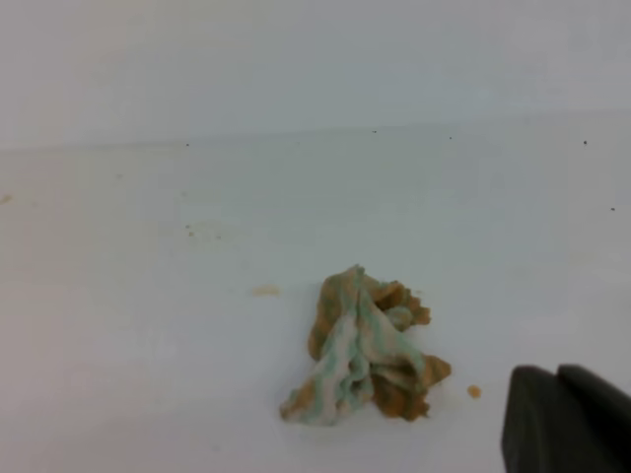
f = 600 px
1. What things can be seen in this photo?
A crumpled cloth, a pale surface with small spots and specks, and part of a dark gripper are in view.
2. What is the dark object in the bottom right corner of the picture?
Part of the gripper
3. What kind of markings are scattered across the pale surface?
It has small tan or brownish spots and a few dark specks.
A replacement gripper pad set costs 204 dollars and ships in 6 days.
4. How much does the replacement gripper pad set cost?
The replacement gripper pad set costs 204 dollars.
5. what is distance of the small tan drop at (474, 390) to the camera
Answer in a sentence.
The depth is 0.333 m.
